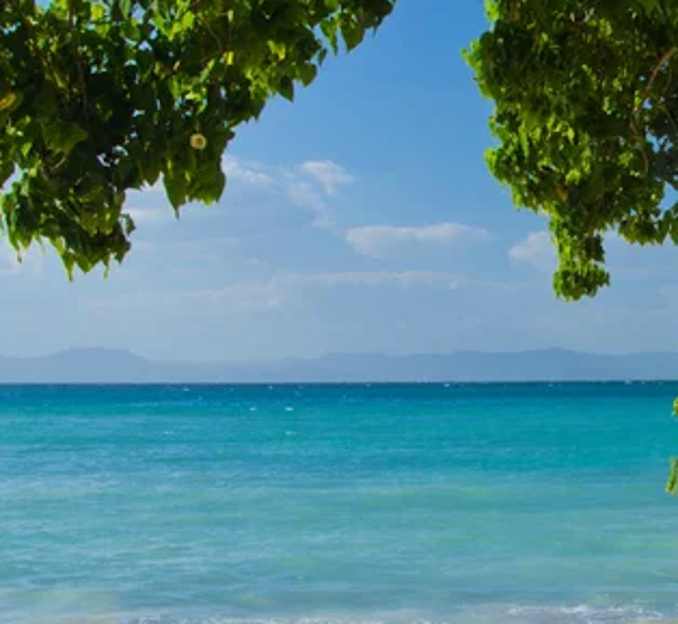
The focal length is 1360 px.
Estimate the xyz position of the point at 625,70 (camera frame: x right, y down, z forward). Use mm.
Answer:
(1707, -1444, 8021)

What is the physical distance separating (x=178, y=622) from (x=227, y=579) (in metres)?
3.19

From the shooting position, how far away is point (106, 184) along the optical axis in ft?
15.3

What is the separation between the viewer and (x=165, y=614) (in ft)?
45.7

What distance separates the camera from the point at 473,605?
1424 centimetres

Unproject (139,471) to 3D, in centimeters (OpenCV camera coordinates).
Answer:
(-500, 401, 3457)

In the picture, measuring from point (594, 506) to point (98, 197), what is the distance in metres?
21.7

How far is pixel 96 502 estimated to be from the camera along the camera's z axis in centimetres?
2698

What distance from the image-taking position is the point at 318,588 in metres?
15.6

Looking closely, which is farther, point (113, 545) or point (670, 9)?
point (113, 545)

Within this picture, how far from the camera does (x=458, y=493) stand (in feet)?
91.9

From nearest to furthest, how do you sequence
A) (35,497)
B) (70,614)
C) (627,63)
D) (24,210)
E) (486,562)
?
(24,210) < (627,63) < (70,614) < (486,562) < (35,497)

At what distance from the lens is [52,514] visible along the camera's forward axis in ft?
81.3

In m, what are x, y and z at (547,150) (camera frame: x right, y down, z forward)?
(1.26, -0.98, 8.17)

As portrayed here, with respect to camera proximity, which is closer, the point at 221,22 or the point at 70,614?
the point at 221,22

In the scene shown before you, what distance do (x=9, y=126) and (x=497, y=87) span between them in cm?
364

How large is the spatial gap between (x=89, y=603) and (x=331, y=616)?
284cm

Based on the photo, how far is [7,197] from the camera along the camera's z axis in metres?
4.64

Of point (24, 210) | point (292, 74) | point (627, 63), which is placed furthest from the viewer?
point (627, 63)

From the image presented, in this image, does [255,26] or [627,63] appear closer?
[255,26]

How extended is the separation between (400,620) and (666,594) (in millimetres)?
3208

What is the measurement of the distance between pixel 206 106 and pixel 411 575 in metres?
12.4

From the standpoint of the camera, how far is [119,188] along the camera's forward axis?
15.4 ft
